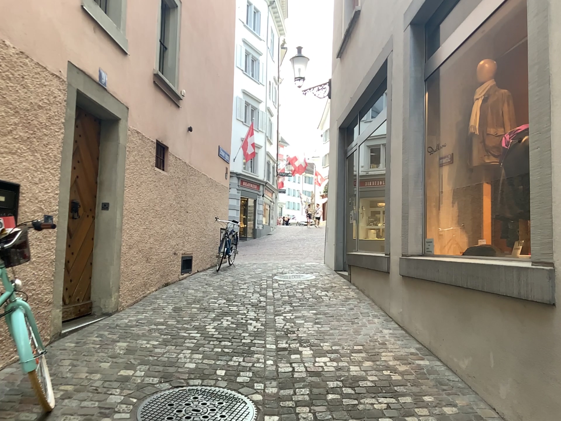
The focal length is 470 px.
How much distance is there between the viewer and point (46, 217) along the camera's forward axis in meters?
3.72

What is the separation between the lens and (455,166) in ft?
15.1

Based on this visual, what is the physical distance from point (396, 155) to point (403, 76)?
31.0 inches

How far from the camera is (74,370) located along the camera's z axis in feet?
10.6

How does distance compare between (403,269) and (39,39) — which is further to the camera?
(403,269)

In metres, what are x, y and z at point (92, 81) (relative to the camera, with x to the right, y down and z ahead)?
(-1.80, -1.27, 4.57)

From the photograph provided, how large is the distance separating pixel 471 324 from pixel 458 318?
0.21 metres

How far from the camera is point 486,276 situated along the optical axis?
9.34 ft

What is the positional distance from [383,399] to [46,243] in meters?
2.81

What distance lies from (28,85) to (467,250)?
154 inches

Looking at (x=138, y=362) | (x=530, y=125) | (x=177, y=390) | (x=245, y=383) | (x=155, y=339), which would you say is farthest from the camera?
(x=155, y=339)

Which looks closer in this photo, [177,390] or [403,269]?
[177,390]

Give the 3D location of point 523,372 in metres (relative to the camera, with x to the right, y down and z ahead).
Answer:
(1.32, 0.86, 2.49)

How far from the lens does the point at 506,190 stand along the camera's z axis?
3678 mm

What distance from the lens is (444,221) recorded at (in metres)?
4.55

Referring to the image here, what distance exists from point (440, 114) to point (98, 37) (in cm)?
354

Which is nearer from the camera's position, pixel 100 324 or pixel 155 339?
pixel 155 339

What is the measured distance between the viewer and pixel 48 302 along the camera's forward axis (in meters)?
3.77

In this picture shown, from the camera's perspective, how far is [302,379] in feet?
10.7

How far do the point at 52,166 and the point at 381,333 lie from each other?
3.22 metres

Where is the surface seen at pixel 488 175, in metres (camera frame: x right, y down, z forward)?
(1.86, -0.31, 4.08)

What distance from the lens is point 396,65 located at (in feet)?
15.7

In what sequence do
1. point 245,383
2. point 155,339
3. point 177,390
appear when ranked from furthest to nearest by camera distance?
point 155,339 → point 245,383 → point 177,390
